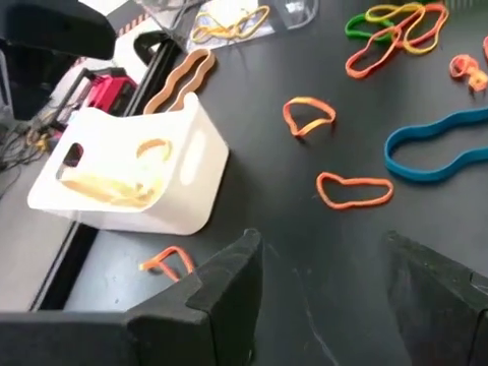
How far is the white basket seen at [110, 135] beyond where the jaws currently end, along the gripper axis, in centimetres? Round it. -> Still 33 cm.
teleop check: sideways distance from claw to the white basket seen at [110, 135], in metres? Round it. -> Something like 0.25 m to the left.
